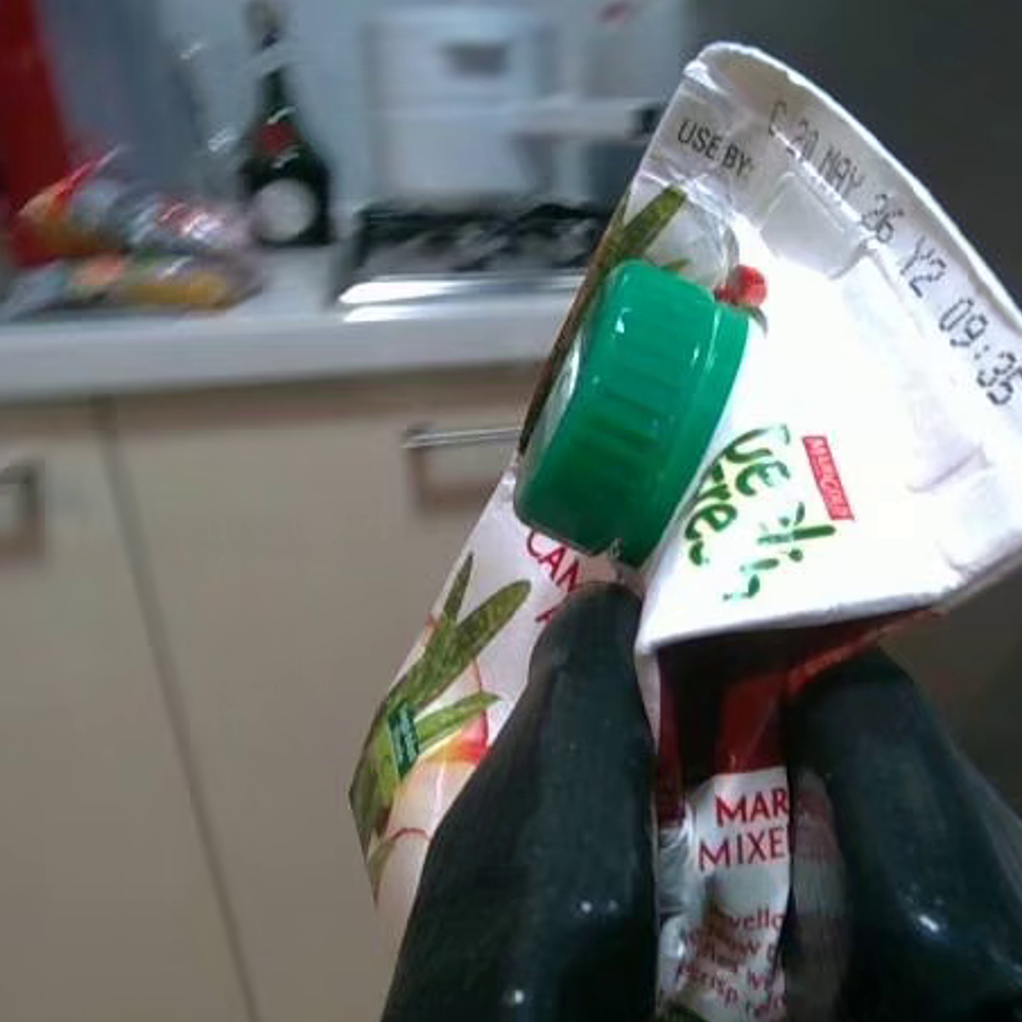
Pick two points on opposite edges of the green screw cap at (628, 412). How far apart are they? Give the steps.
Actual span: about 2.7 cm
Edges: (559, 540), (698, 286)
Span in the image = sqrt((698 - 559)^2 + (540 - 286)^2) = 290 px
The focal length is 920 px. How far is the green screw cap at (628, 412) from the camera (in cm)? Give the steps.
Distance from the camera = focal length * actual span / span in the image = 920 * 2.7 / 290 = 8.6 cm
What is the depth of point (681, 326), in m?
0.083
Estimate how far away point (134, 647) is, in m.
0.644
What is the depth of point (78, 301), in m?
0.562
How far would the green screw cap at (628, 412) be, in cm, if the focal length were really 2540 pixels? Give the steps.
Distance from the camera = focal length * actual span / span in the image = 2540 * 2.7 / 290 = 23.6 cm
